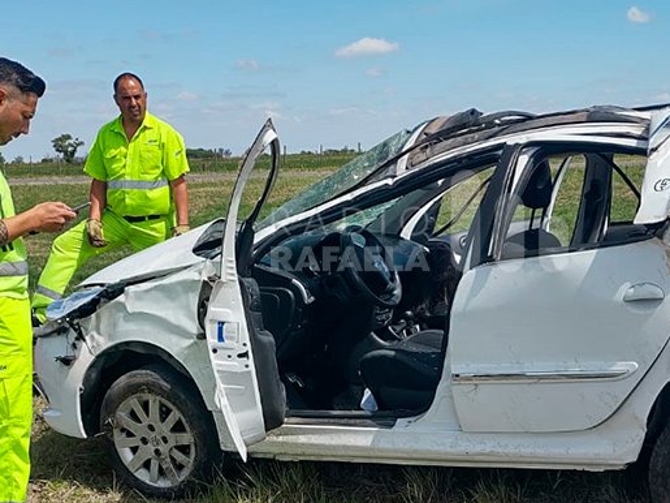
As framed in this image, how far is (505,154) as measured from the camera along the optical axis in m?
3.61

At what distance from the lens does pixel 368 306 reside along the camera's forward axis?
4336 millimetres

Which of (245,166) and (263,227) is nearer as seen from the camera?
(245,166)

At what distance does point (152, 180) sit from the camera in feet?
19.9

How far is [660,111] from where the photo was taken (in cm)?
376

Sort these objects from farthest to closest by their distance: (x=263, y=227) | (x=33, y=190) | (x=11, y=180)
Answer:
(x=11, y=180) → (x=33, y=190) → (x=263, y=227)

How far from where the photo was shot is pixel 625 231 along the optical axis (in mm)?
3809

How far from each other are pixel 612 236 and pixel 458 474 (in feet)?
4.49

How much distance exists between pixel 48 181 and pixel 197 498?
3095cm

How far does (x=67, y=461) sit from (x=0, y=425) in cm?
116

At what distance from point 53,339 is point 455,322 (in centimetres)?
198

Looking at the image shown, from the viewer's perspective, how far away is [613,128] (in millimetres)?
3573

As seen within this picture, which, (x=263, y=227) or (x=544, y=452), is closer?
(x=544, y=452)

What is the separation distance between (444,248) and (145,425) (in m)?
1.66

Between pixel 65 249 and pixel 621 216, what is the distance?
3.53 meters

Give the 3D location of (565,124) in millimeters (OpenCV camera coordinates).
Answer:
(947, -522, 3684)

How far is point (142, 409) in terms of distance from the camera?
4214mm

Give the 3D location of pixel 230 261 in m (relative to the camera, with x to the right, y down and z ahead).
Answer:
(-0.41, 0.04, 3.65)

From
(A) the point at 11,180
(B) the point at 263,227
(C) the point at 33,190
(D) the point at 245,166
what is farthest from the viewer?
(A) the point at 11,180

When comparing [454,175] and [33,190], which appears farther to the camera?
[33,190]

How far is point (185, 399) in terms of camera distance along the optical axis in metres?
4.06

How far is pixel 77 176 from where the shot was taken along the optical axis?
119 feet

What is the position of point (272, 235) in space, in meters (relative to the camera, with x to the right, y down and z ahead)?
(-0.27, -0.07, 4.04)
